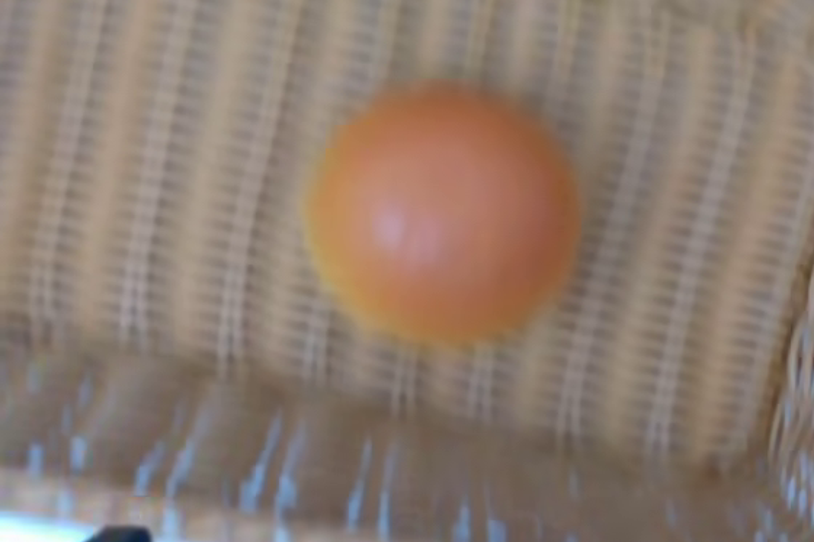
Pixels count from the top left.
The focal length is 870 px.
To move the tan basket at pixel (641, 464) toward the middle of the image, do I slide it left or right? left
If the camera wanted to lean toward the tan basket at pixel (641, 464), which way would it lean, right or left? right
